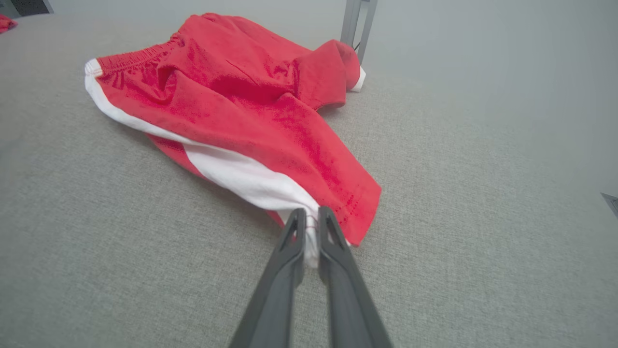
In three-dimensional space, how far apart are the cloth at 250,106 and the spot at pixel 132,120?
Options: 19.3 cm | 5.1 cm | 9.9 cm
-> 9.9 cm
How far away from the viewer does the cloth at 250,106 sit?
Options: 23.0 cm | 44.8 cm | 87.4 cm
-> 23.0 cm
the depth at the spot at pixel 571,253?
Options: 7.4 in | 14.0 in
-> 7.4 in
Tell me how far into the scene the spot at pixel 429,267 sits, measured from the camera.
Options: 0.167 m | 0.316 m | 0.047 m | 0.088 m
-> 0.167 m
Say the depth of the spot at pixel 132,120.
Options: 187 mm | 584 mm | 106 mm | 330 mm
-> 187 mm
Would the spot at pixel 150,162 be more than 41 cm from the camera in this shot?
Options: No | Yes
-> No
